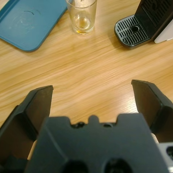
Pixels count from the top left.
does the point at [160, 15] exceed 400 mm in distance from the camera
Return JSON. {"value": false}
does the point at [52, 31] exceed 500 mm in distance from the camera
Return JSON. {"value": false}
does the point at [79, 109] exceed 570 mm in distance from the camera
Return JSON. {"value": false}
